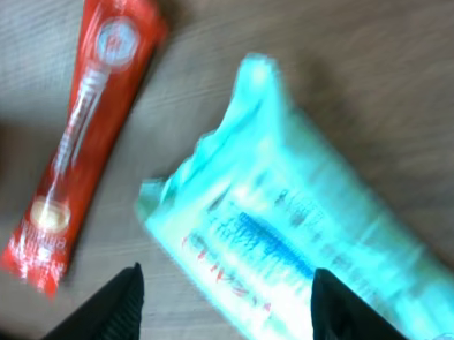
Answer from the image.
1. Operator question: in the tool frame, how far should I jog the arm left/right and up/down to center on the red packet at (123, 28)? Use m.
0.037 m left, then 0.055 m up.
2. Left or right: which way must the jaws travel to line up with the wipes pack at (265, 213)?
Right.
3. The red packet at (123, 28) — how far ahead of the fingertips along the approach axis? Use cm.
6.5 cm.
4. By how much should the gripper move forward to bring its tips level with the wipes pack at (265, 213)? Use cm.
2.3 cm.
